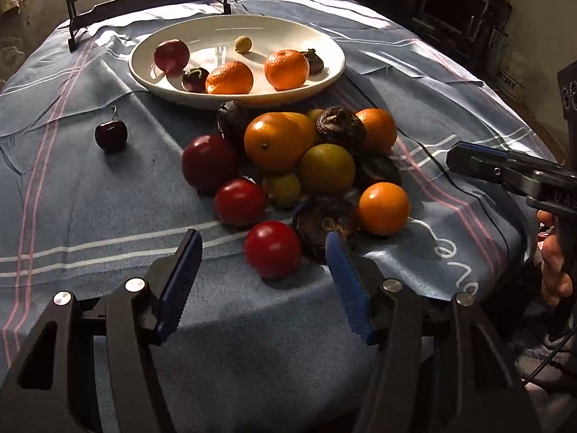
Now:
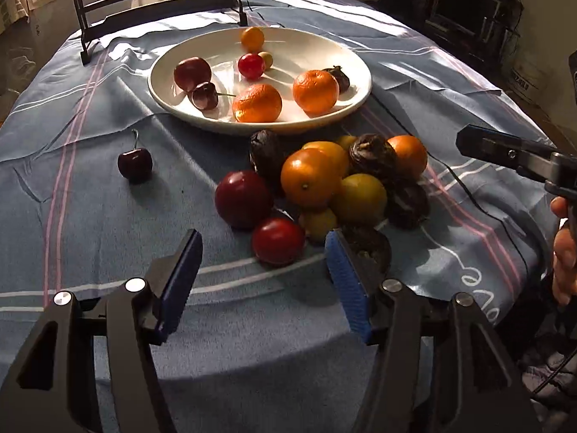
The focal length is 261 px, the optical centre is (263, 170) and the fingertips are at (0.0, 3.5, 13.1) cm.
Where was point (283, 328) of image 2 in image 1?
[244, 288]
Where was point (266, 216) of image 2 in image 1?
[230, 179]
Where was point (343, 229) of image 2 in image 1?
[307, 195]
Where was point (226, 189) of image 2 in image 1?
[191, 152]
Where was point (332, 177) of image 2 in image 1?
[296, 142]
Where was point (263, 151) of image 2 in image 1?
[229, 117]
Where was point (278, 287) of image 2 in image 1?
[240, 249]
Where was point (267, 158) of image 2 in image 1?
[234, 124]
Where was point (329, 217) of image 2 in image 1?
[293, 182]
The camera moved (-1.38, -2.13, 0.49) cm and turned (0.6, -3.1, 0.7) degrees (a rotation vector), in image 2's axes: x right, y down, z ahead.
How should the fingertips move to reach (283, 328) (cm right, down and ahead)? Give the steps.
Same point in image 1: (244, 288)
Lens distortion: too large to triangulate
Depth by eye ≈ 12.4 cm
Right of the camera ≈ 1.1 cm
Down from the camera ≈ 8.7 cm
Offset = (right, down, depth) - fingertips = (1.1, 8.7, 12.4) - (0.0, 3.5, 13.1) = (1.1, 5.2, -0.7) cm
Would closing now pinch that exact spot? no
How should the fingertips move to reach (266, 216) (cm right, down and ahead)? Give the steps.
Same point in image 1: (230, 179)
Lens distortion: small
Corrected for the turn = (230, 179) rotated by (-0.6, 3.1, -0.7) degrees = (244, 182)
Parallax in y = 182 - 216 = -34 px
Pixels from centre = 182 - 170 = 12 px
Depth = (focal length · move down - pixels from centre · move ahead) / parallax = (261 · (-2.13) - 12 · 0.49) / (-34) = (-555.93 - 5.88) / (-34) = -561.81 / (-34) = 16.5 cm
Right of the camera = (x - centre x) · depth / focal length = (266 - 263) · 16.5 / 261 = 0.2 cm
Down from the camera = (y - centre y) · depth / focal length = (216 - 170) · 16.5 / 261 = 2.9 cm
Offset = (right, down, depth) - fingertips = (0.2, 2.9, 16.5) - (0.0, 3.5, 13.1) = (0.2, -0.6, 3.4) cm
Would closing now pinch that exact spot? no
